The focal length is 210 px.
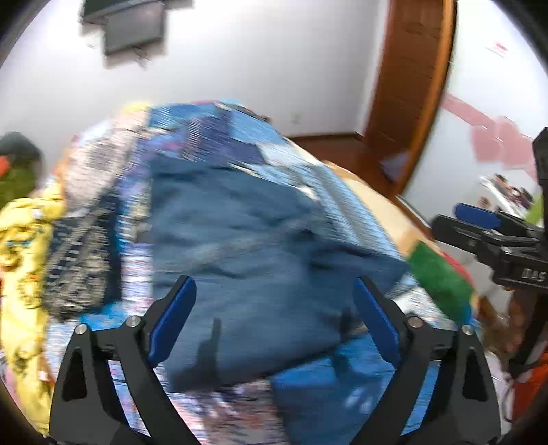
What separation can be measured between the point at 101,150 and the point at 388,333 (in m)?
0.692

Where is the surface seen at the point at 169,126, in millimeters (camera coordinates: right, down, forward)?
(-339, -307, 567)

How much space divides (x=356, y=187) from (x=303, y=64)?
152.3 centimetres

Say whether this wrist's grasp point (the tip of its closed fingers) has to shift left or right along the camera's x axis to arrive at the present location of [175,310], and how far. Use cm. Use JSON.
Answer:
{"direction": "left", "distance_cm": 4.4}

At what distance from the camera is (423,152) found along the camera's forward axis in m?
0.987

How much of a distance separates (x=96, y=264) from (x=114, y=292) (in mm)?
57

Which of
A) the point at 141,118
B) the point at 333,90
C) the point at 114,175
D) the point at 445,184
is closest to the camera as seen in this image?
the point at 114,175

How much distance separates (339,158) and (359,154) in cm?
29.3

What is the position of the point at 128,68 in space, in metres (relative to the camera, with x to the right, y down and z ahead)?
(-0.929, -0.970, 0.816)

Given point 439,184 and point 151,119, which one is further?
point 439,184

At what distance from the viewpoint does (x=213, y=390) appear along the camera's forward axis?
0.479 ft

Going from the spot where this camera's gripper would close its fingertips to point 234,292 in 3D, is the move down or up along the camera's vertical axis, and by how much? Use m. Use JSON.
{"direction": "down", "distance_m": 0.033}

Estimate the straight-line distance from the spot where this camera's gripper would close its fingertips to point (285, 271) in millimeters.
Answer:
88

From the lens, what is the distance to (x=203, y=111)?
2.012 feet

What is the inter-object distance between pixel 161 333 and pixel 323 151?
1.957 meters

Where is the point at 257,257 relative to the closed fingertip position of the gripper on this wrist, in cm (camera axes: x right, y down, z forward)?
(-1.8, 0.3, 8.6)

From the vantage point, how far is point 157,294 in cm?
18.0

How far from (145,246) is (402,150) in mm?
2080

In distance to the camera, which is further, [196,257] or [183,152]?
[183,152]

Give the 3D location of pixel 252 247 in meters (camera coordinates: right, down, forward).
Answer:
(-0.024, 0.027, 0.220)

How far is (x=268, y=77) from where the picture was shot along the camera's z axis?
1.348 meters

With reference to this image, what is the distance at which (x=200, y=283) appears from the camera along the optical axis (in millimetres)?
191

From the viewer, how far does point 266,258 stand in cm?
21.9

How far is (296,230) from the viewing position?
0.777ft

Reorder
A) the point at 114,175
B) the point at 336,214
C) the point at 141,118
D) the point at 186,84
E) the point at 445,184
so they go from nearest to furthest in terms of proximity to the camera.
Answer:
the point at 336,214 < the point at 114,175 < the point at 141,118 < the point at 445,184 < the point at 186,84

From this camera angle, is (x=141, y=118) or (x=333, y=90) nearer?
(x=141, y=118)

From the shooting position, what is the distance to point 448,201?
917 mm
